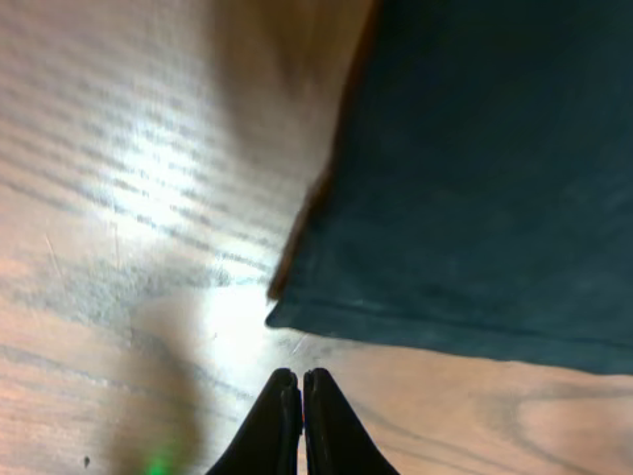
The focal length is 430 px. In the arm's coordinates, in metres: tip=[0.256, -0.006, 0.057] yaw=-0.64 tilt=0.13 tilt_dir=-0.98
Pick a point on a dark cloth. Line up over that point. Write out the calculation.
Dark cloth: at (512, 239)
Spot straight below the gripper: (277, 238)
Gap right in the picture ~ 0.091 m
Gap up in the picture ~ -0.006 m
Picture right, in the arm's axes = (cos(yaw), sin(yaw)) = (cos(-0.64), sin(-0.64)) = (0.802, -0.597)
Picture up, in the arm's axes = (-sin(yaw), cos(yaw)) = (0.597, 0.802)
Move = gap right * picture right + gap up * picture up = 0.091 * (0.802, -0.597) + (-0.006) * (0.597, 0.802) = (0.069, -0.059) m
New position = tip + move = (0.256, -0.006) + (0.069, -0.059) = (0.325, -0.065) m
Length of the move = sqrt(0.069**2 + (-0.059)**2) = 0.091 m
Lined up to begin with (within 0.02 m)? 0.091 >= 0.02, so no
